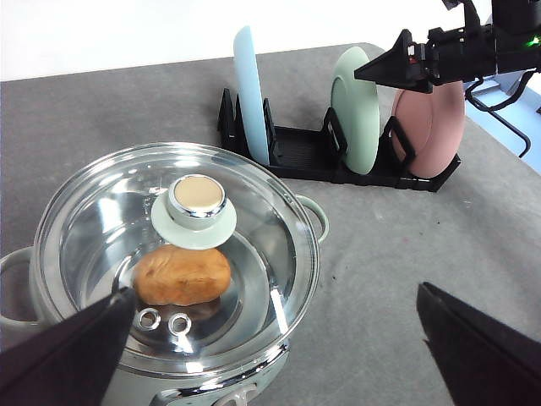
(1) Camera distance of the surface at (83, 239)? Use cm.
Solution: 35.8 cm
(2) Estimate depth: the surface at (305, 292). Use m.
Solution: 0.345 m
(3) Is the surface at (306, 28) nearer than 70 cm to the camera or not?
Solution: Nope
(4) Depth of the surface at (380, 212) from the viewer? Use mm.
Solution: 648 mm
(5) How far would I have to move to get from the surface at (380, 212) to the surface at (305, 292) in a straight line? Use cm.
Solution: 34.1 cm
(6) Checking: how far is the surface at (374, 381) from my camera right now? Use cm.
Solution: 44.8 cm
